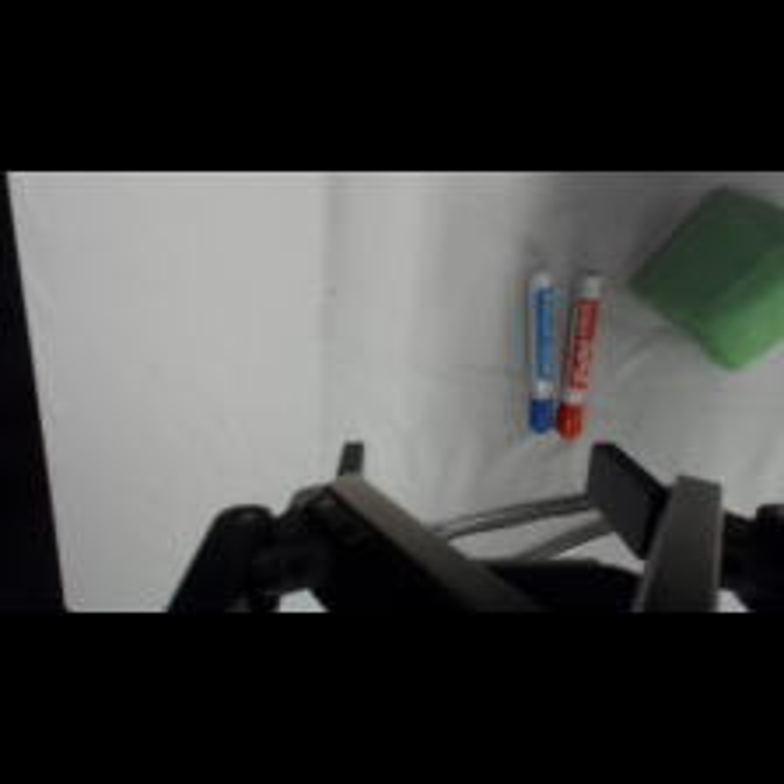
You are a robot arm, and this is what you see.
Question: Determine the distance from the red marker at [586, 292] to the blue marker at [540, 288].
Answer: 3.3 cm

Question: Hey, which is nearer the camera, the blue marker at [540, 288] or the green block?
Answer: The green block is closer to the camera.

